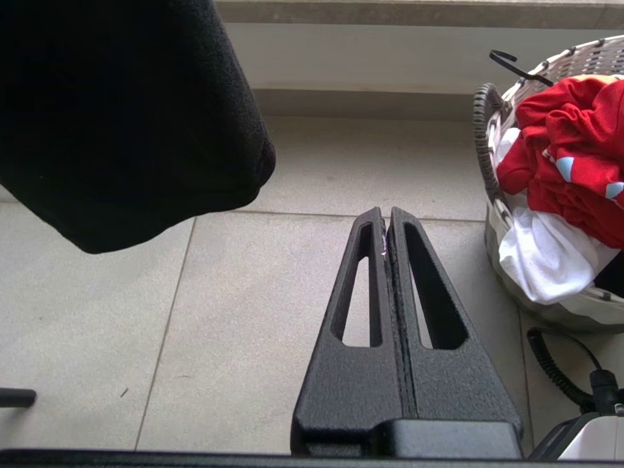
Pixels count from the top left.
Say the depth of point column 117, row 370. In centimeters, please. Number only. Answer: 71.8
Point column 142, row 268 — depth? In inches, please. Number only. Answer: 31.2
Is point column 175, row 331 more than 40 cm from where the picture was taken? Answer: yep
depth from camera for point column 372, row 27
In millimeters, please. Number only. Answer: 691
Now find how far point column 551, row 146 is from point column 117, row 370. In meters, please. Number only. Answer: 0.710
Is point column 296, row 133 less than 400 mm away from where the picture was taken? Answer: nope
